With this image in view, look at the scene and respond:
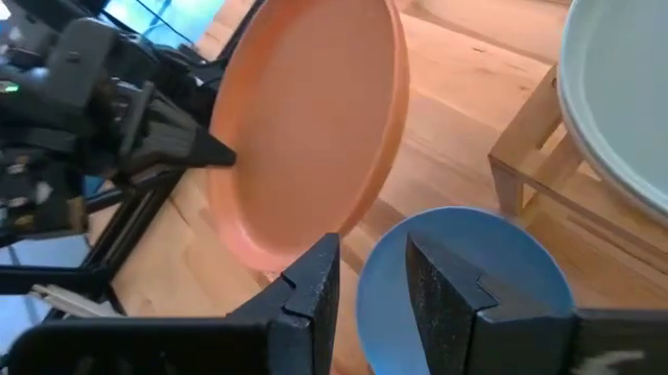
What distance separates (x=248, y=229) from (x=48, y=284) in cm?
49.3

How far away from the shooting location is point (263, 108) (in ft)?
0.849

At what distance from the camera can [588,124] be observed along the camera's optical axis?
0.160m

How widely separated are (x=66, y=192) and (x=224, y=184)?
9.8 cm

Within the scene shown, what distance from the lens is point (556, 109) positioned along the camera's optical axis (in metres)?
0.192

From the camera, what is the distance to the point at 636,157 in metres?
0.154

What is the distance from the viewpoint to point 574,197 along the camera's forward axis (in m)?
0.179

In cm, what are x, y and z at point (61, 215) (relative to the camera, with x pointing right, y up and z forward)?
(-17.1, -1.6, 20.5)

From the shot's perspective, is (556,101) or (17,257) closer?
(556,101)

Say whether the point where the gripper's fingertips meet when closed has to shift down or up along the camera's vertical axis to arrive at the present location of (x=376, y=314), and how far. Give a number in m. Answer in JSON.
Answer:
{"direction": "down", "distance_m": 0.114}

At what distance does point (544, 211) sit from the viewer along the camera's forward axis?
1.081 ft

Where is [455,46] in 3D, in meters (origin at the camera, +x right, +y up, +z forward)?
(0.142, 0.176, 0.415)

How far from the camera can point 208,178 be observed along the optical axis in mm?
265

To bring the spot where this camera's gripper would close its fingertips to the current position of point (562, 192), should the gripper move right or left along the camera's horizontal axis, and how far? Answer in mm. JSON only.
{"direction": "right", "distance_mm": 109}

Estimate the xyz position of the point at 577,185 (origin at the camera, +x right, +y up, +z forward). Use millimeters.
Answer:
(126, 2, 179)

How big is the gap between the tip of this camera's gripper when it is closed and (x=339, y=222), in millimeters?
62

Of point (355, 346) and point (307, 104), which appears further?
point (355, 346)

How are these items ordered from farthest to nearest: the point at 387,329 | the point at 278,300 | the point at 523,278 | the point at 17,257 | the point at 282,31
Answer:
the point at 17,257, the point at 387,329, the point at 523,278, the point at 282,31, the point at 278,300

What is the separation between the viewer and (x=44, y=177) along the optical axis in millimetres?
201

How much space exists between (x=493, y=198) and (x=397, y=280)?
13.3 cm

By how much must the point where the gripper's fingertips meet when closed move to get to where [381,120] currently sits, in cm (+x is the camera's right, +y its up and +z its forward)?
(0.9, 5.2, 5.7)

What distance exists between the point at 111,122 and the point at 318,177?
0.459 feet

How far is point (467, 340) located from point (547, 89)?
0.615ft

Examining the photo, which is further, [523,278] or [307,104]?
[523,278]

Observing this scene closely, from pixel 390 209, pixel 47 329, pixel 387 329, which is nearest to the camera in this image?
pixel 47 329

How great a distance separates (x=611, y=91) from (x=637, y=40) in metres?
0.029

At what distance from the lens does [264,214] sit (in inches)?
9.19
